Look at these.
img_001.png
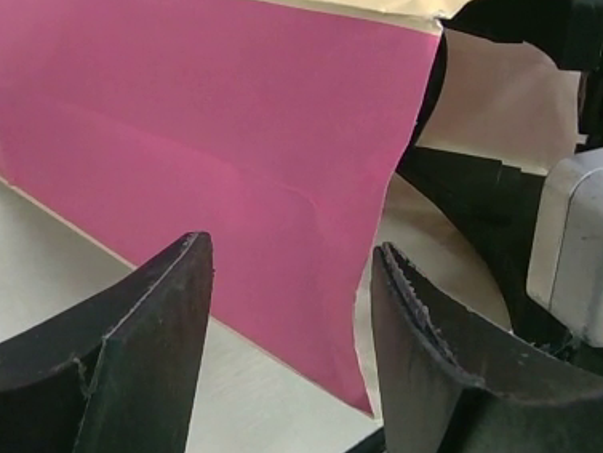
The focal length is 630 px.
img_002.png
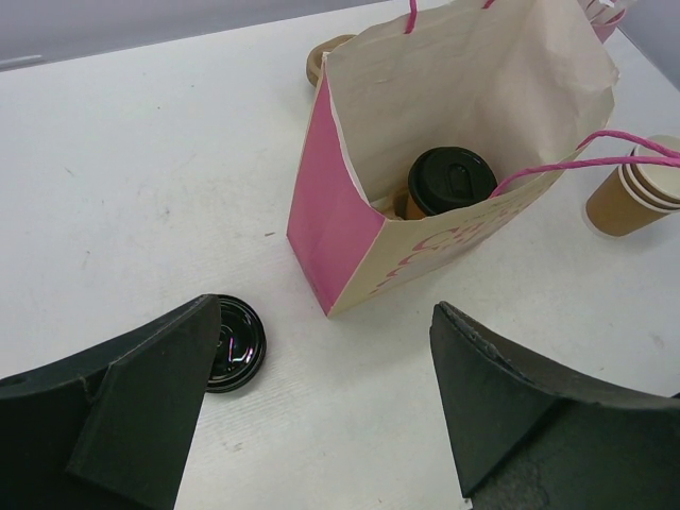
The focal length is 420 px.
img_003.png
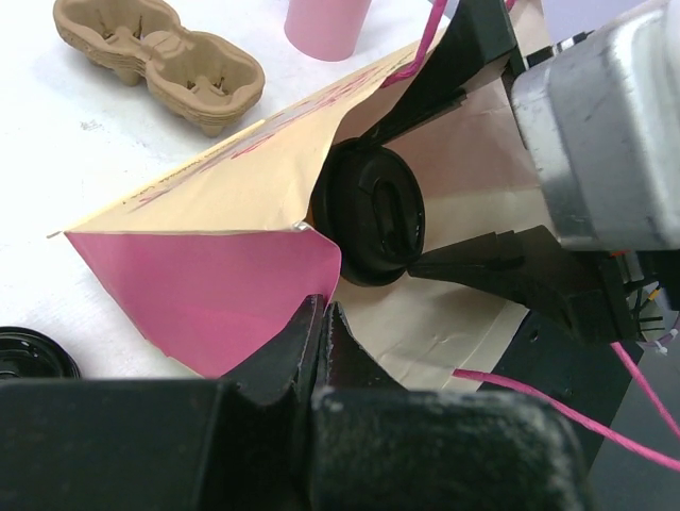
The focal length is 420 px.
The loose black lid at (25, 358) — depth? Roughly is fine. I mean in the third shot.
Roughly 28 cm.

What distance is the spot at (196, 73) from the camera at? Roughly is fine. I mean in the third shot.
Roughly 46 cm.

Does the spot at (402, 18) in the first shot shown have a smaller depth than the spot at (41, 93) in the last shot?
Yep.

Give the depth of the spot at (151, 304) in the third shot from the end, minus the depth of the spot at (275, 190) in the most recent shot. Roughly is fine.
-3 cm.

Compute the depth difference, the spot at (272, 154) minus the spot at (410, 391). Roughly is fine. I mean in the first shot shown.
Roughly 7 cm.

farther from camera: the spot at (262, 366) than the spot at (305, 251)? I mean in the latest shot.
Nope.

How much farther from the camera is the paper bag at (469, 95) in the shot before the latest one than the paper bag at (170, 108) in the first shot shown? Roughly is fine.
20 cm.

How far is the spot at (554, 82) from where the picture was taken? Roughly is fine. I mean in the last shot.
Roughly 8 cm.

